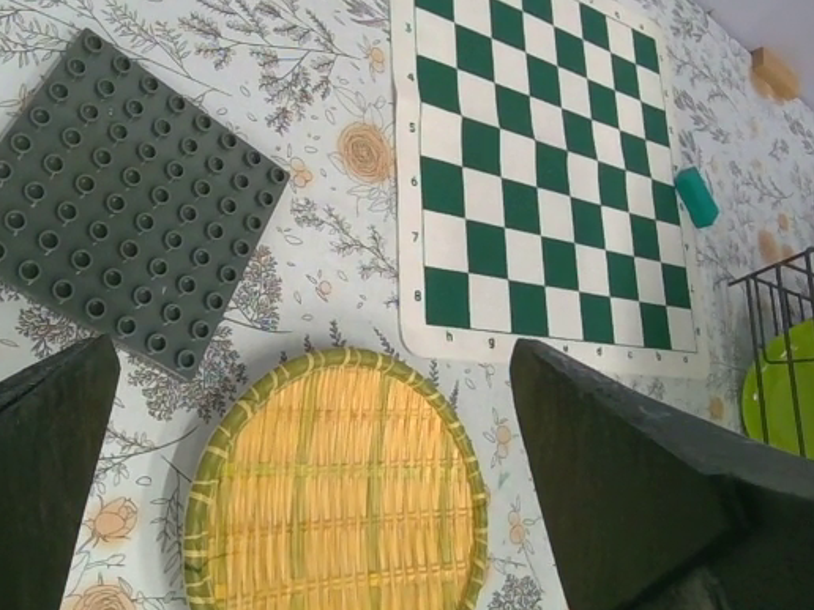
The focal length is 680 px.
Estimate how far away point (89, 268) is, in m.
0.303
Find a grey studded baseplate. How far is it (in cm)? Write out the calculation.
Pixel: (108, 213)
Edges: (5, 132), (230, 295)
Size in the image = √((230 - 5)² + (295 - 132)²) = 278 px
True size ≈ 12.5 cm
Distance = focal length × true size / size in the image = 680 × 12.5 / 278 = 30.6 cm
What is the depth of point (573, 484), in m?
0.113
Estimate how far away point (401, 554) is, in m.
0.357
